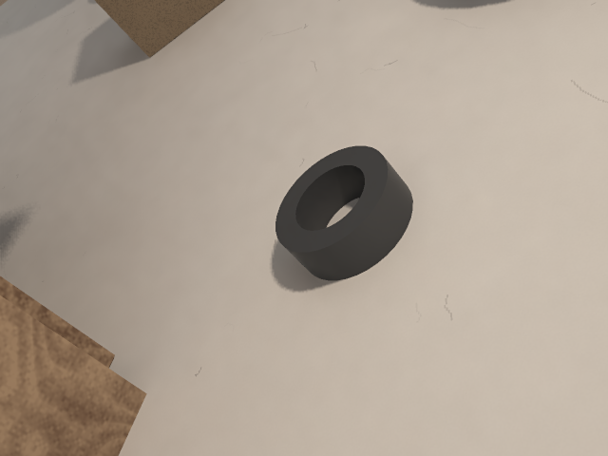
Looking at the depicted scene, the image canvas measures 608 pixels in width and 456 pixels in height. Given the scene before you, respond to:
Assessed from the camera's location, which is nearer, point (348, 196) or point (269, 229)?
point (348, 196)

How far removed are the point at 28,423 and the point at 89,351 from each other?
46mm

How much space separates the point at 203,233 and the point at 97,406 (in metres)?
0.10

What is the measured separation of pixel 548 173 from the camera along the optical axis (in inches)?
10.04

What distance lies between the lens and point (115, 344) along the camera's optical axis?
352 mm

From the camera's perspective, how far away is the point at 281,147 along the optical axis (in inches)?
14.64

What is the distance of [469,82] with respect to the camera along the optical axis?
0.31 metres

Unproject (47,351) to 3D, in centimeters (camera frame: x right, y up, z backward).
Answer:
(-9.7, -4.7, -28.1)

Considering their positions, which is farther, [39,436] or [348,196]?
[348,196]

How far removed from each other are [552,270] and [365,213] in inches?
2.74

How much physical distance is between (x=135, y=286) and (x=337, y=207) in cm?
12.2

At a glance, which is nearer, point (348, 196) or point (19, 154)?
point (348, 196)

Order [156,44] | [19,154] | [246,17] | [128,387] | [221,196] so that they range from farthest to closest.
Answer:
1. [19,154]
2. [156,44]
3. [246,17]
4. [221,196]
5. [128,387]

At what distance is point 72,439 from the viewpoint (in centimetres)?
28.5

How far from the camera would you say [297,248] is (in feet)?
0.92

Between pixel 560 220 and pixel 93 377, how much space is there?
0.18m

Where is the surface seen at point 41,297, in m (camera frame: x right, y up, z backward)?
(-0.151, -0.040, -0.429)

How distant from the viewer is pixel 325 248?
271 millimetres

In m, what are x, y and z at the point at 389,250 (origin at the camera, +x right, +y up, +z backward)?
(0.032, -0.008, -0.278)

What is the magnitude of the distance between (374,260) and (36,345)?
130mm

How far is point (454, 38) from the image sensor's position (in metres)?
0.34

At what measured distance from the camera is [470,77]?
315 millimetres

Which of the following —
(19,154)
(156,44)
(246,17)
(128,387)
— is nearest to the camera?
(128,387)
